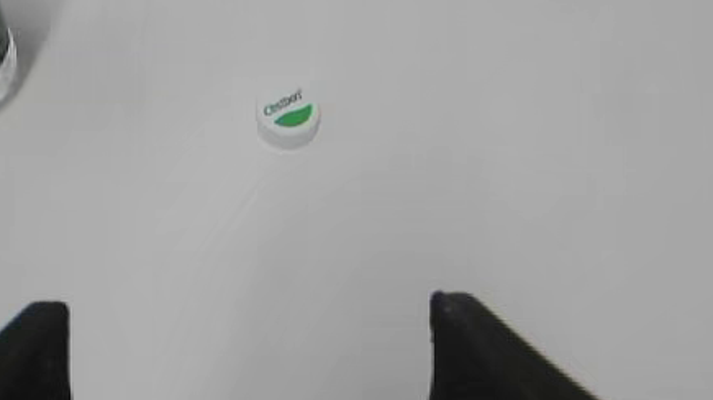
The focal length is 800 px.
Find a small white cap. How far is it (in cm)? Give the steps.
Location: (287, 113)
Edges: (258, 118), (320, 118)
Size in pixels = 320 - 258 = 62 px
Physical size ~ 3.0 cm
Distance = focal length * physical size / size in pixels = 800 * 3.0 / 62 = 38.7 cm
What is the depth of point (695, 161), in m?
0.401
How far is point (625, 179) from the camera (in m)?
0.392
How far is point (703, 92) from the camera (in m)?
0.423
